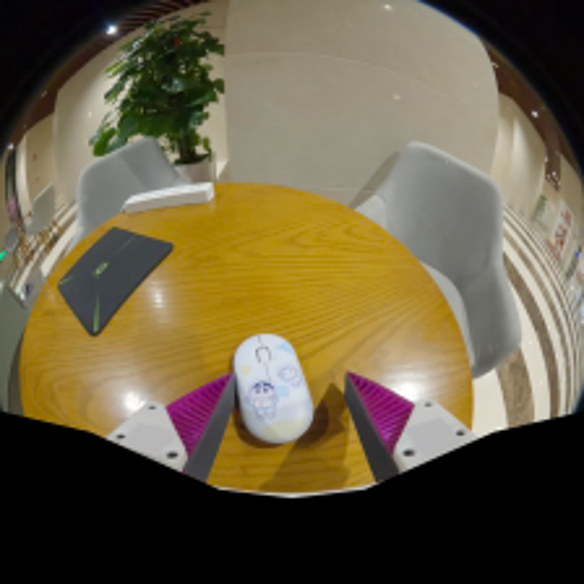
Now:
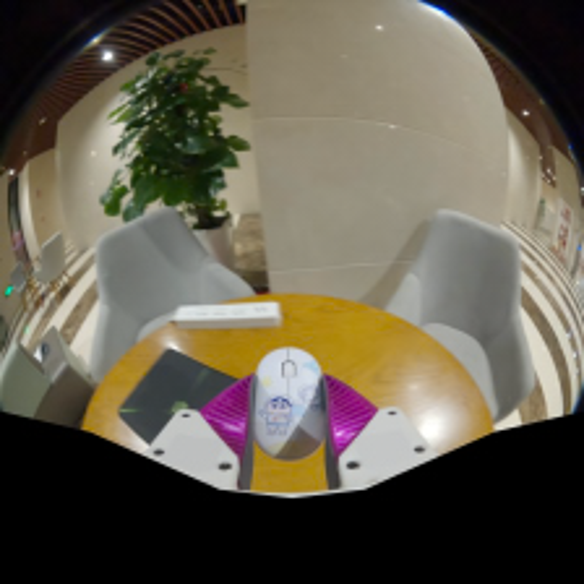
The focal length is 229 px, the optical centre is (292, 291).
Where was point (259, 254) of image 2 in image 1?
hidden
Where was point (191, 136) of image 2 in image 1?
[177, 79]
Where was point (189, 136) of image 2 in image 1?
[175, 79]
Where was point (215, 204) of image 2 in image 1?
[196, 141]
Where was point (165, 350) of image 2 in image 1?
[110, 228]
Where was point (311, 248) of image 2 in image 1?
[275, 167]
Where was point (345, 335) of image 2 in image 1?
[272, 208]
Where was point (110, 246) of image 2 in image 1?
[92, 174]
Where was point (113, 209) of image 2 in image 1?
[100, 150]
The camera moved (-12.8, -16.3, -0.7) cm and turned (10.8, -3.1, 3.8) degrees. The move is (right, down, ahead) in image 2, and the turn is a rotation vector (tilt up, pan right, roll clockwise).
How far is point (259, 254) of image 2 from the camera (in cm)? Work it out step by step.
Same point in image 1: hidden, so can't triangulate
Estimated depth: about 247.0 cm
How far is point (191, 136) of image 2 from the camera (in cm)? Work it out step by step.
Same point in image 1: (177, 79)
Lens distortion: too large to triangulate
Estimated depth: about 89.7 cm
